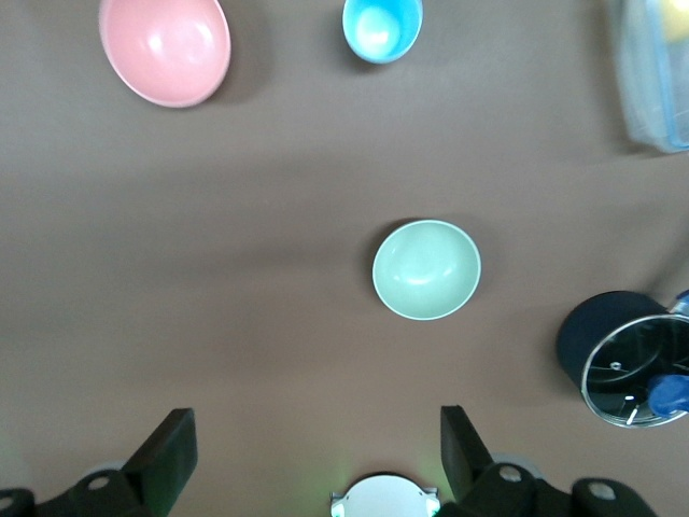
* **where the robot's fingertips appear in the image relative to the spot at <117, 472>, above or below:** above
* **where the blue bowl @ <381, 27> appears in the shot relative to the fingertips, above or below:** above
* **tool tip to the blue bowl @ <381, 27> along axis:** 33 centimeters
